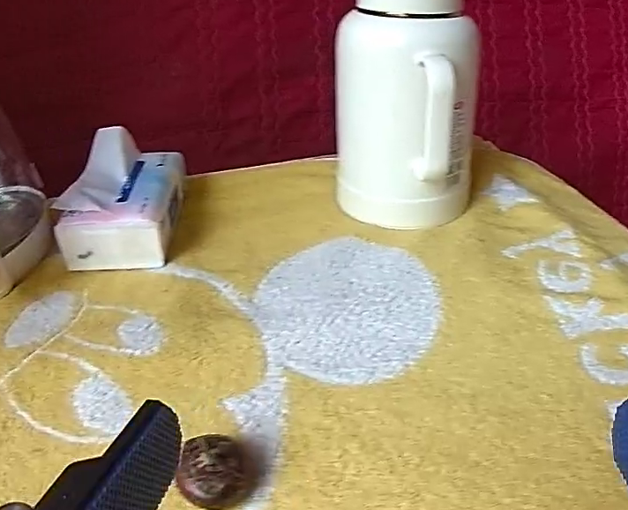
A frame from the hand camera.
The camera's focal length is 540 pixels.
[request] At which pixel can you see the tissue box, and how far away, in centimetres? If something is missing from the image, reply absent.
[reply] x=120, y=213, 42.3cm
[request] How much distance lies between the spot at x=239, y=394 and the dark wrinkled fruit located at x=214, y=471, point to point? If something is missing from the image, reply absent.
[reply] roughly 7.2cm
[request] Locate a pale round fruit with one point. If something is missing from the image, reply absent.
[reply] absent
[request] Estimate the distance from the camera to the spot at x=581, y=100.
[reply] The spot at x=581, y=100 sits about 95.8cm away.
